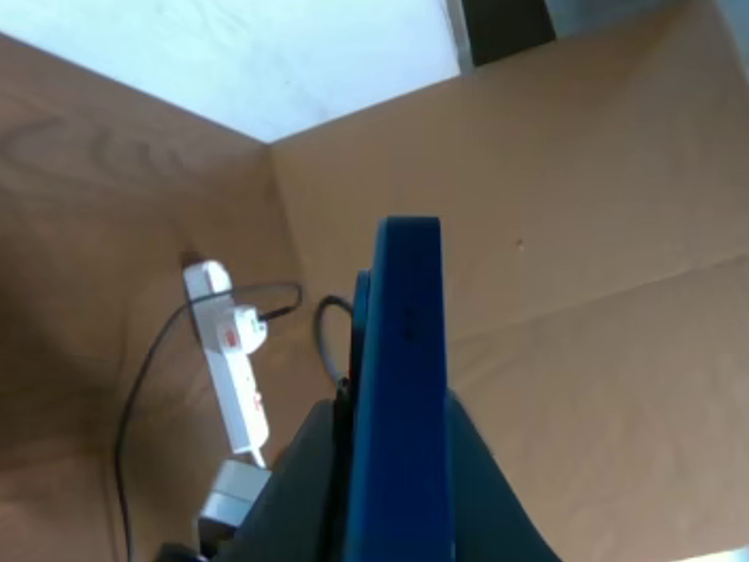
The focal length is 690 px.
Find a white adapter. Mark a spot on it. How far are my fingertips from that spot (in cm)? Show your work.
Where the fingertips would meet: pixel (386, 436), depth ≈ 9.5 cm
White adapter: pixel (232, 331), depth ≈ 71.4 cm
Forward = object depth − fingertip depth = 71.4 − 9.5 = 61.9 cm
Right of the fingertips ≈ -16.4 cm
Down from the fingertips ≈ 11.0 cm
Straight-line distance = √(forward² + right² + down²) = √(61.9² + (-16.4)² + 11.0²) = 65.0 cm
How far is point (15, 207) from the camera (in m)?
0.518
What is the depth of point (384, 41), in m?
0.857
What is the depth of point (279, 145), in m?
1.186
